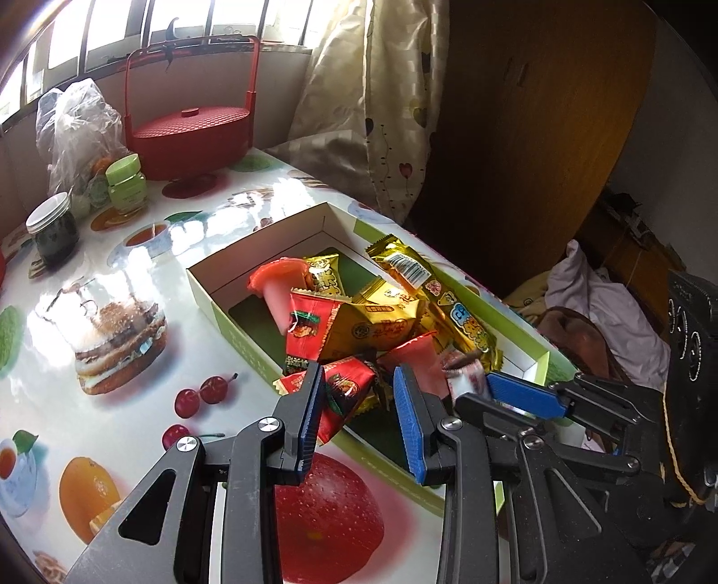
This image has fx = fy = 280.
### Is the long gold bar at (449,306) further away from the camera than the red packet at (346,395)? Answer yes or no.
yes

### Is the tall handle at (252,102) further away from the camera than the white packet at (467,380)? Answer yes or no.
yes

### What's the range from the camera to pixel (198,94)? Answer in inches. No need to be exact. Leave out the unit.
15

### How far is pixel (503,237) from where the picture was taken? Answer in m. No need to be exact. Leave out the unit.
0.83

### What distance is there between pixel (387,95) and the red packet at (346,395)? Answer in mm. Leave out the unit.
660

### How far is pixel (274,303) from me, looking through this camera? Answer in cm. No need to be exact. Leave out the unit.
17

